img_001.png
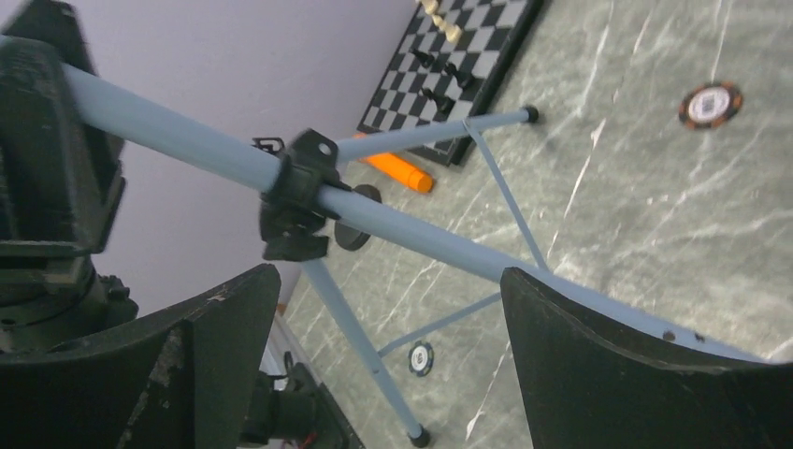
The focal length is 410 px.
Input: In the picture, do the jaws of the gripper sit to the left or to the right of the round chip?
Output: left
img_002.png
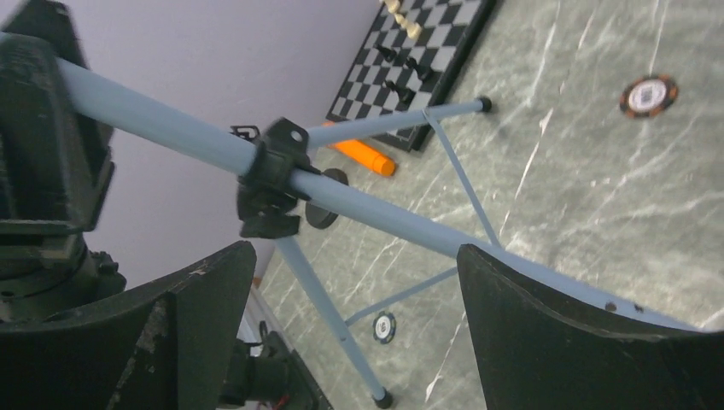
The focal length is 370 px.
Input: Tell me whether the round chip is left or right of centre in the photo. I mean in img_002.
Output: right
